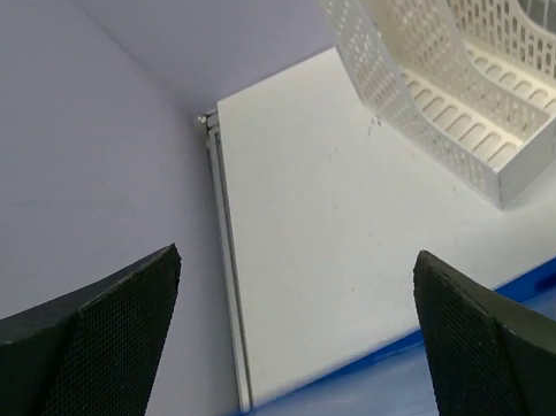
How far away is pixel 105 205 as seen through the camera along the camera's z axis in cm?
50.7

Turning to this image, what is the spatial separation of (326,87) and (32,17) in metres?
0.388

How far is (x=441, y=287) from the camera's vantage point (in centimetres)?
11.4

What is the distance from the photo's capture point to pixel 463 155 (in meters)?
0.468

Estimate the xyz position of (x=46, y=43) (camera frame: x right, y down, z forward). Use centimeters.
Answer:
(-26.0, -18.7, 52.2)

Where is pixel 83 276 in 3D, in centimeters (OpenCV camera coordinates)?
(-18.4, 6.5, 44.2)

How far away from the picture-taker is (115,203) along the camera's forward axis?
1.717ft

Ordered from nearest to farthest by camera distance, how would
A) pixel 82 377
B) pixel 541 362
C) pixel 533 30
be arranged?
pixel 541 362
pixel 82 377
pixel 533 30

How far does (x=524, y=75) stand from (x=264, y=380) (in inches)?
19.60

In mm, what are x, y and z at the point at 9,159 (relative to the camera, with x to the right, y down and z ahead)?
(-239, -44, 417)

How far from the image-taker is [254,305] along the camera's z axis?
58.6 centimetres

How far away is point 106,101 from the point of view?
58.3 cm

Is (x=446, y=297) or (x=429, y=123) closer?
(x=446, y=297)

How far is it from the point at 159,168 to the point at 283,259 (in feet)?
0.701

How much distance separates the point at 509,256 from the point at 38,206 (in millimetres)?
475

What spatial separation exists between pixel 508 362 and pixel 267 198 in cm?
57.6

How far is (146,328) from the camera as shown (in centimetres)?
12.5

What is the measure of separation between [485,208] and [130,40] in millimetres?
538

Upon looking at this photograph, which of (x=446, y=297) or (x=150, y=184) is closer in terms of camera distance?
(x=446, y=297)

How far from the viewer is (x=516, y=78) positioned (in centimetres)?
54.7

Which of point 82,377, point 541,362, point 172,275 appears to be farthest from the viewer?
point 172,275

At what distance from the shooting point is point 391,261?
529 mm

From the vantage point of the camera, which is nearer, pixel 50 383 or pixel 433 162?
pixel 50 383
